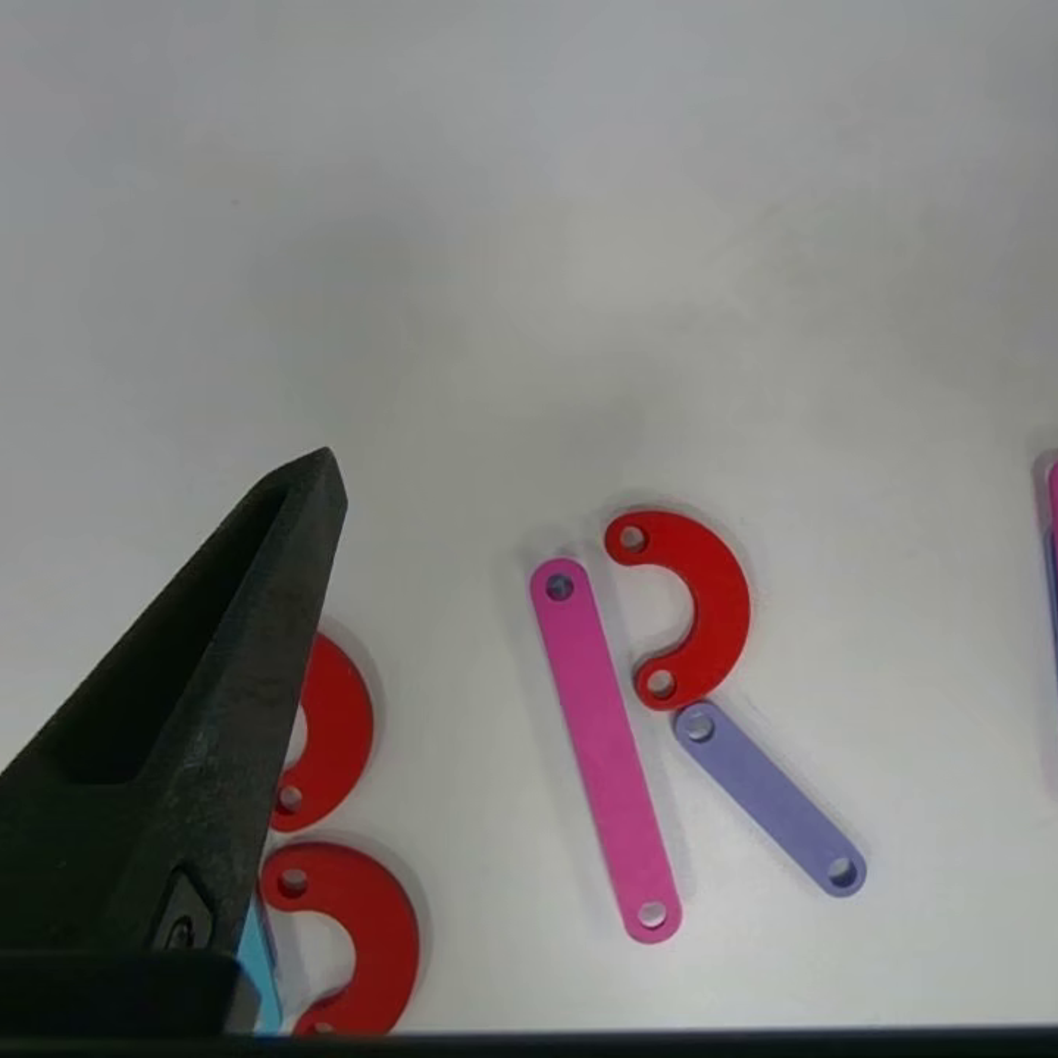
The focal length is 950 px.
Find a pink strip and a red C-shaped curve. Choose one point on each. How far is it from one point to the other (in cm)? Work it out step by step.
Pink strip: at (559, 582), depth ≈ 32.1 cm
Red C-shaped curve: at (657, 538), depth ≈ 32.9 cm
Difference in the image plane ≈ 3.6 cm
Depth difference = 32.9 − 32.1 = 0.8 cm
Total distance = √(difference in the image plane² + depth difference²) = √(3.6² + 0.8²) = 3.7 cm
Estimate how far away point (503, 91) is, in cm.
33.8
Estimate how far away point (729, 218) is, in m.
0.342
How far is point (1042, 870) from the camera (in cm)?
33.9
